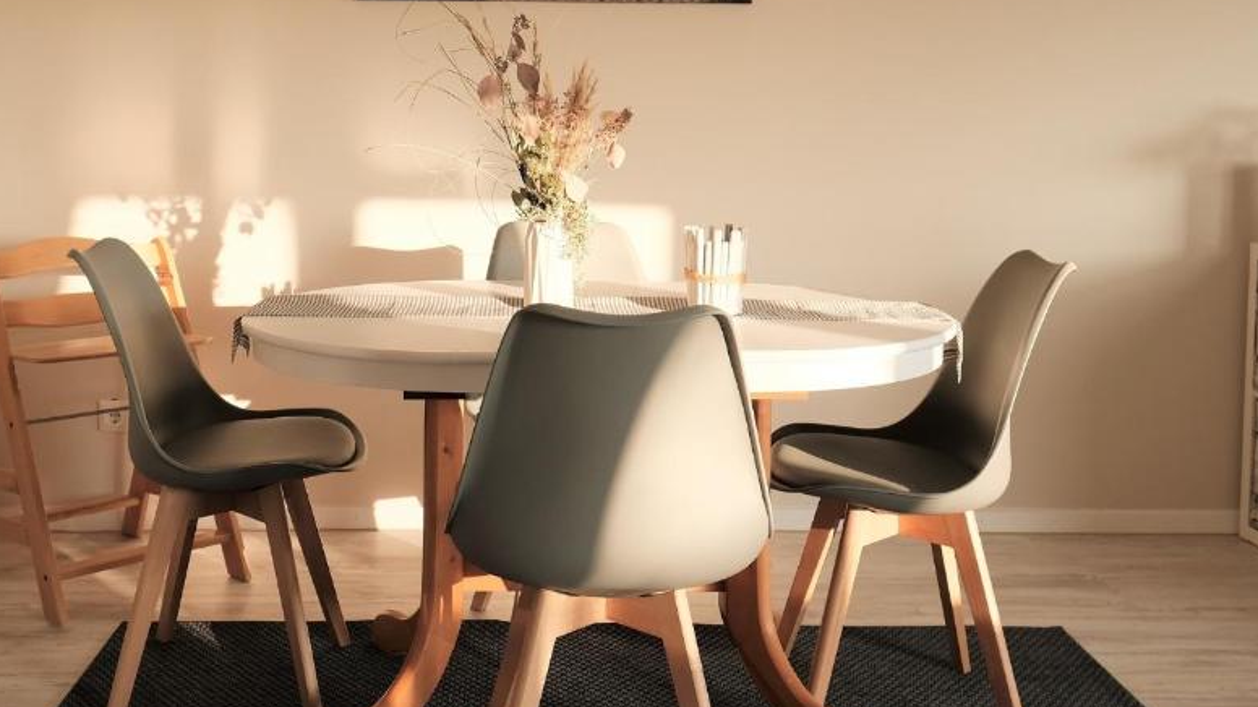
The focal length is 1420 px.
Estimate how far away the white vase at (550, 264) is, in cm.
280.5
